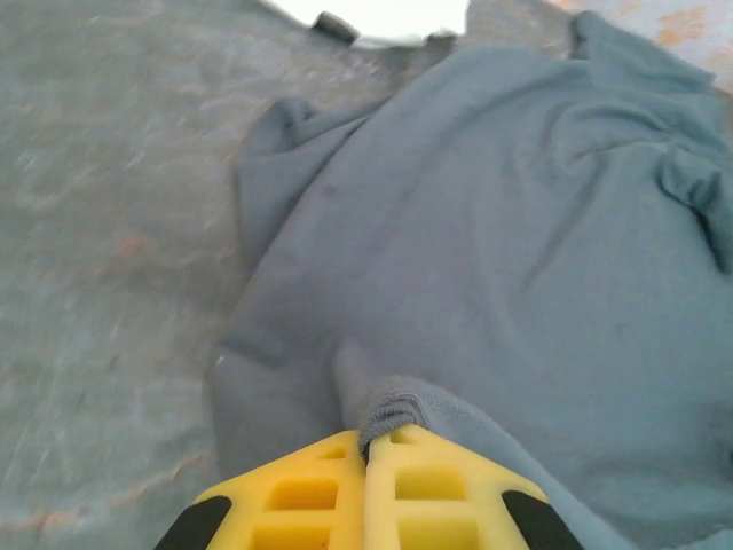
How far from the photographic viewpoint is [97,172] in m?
0.279

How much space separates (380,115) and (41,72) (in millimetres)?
226

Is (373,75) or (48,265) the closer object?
(48,265)

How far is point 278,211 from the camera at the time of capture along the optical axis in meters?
0.312

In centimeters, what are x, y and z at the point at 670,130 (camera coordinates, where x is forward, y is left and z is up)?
(49.1, -34.1, 16.1)

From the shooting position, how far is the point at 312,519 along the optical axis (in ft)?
0.195

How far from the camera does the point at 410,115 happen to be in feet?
1.150

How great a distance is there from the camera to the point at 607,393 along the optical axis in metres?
0.349

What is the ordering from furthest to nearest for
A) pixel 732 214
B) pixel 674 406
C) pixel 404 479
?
1. pixel 732 214
2. pixel 674 406
3. pixel 404 479

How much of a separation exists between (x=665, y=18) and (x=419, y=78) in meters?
0.385

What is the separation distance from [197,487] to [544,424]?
231mm

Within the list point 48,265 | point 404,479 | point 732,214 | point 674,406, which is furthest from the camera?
point 732,214

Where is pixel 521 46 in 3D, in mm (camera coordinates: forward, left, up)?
(477, -172, 245)

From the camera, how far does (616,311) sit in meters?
0.387

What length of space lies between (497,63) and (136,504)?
0.439 meters

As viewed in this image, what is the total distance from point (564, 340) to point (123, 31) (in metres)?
0.402

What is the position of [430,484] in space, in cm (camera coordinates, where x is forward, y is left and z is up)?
(6.9, -1.1, -3.2)

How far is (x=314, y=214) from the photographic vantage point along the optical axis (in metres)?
0.284

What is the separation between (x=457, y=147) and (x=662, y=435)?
0.281 metres

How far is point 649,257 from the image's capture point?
430 millimetres

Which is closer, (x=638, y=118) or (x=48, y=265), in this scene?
(x=48, y=265)

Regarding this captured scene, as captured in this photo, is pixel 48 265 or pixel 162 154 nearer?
pixel 48 265

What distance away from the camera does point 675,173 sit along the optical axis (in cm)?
46.0
